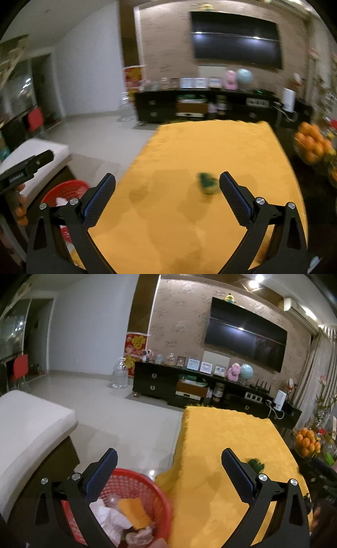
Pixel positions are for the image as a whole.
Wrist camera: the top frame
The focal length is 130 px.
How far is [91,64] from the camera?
73.14 inches

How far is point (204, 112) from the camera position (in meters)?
1.389

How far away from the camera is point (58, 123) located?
101.19 inches

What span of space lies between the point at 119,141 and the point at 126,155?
307 millimetres

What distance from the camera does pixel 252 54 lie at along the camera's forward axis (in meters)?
1.074

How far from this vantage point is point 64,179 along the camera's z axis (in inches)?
19.57

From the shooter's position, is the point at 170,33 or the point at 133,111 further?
the point at 133,111

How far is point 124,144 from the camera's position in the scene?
1310mm

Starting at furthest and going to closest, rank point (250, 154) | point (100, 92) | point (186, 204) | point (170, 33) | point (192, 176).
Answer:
1. point (100, 92)
2. point (170, 33)
3. point (250, 154)
4. point (192, 176)
5. point (186, 204)

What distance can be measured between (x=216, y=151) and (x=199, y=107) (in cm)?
105.6

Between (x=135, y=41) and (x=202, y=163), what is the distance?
6.390ft

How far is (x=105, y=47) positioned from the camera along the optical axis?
1.632 meters

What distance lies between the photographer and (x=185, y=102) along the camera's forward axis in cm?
139.0

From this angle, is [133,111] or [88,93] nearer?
[133,111]

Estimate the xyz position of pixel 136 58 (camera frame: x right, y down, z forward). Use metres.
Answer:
(-0.464, -1.182, 1.615)

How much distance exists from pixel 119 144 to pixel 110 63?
4.846 feet

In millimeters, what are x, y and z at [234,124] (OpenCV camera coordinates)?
(330, -67, 572)

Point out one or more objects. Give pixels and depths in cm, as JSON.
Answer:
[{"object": "green scrap", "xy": [207, 183], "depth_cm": 27.1}, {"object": "yellow bench", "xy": [189, 147], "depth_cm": 44.5}]
